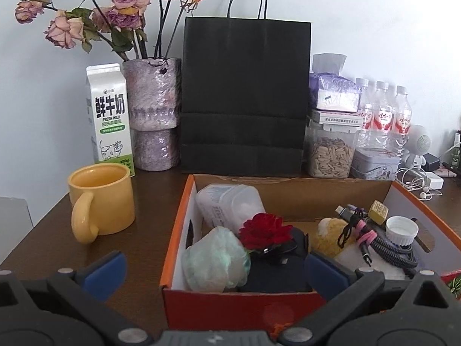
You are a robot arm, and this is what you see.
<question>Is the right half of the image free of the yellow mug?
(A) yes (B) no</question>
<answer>A</answer>
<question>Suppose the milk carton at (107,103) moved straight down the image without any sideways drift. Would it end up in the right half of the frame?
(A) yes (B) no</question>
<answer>B</answer>
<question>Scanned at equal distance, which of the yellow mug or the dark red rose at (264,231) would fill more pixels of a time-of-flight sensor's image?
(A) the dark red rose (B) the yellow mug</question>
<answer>B</answer>
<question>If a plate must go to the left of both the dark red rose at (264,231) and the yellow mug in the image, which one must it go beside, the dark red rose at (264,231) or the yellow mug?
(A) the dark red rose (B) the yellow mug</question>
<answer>B</answer>
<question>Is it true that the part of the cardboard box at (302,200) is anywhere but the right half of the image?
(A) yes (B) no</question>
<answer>B</answer>
